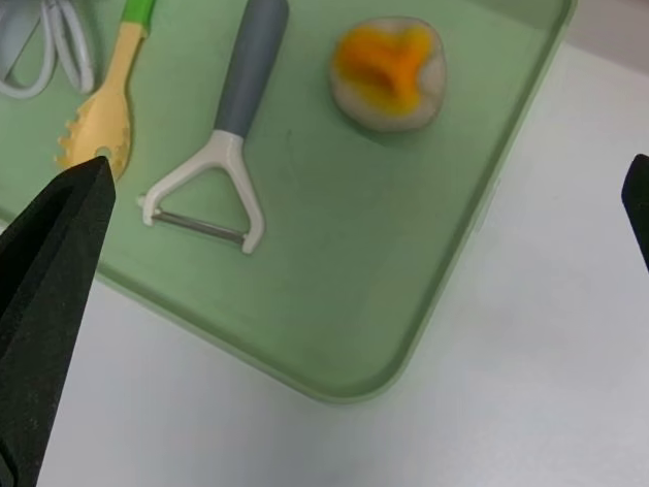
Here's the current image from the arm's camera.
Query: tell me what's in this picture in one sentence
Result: a green tray on a white surface holds a peeler with a grey handle, a yellow pasta-server-style utensil with a green handle, a white cord and a roundish pale thing with an orange-yellow top, with dark gripper jaws at the sides.
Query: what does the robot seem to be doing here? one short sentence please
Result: it's not holding anything between its jaws and may be about to pick something up, but the exact task isn't clear.
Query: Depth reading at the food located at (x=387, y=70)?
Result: 31.7 cm
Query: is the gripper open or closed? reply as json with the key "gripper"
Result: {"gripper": "open"}
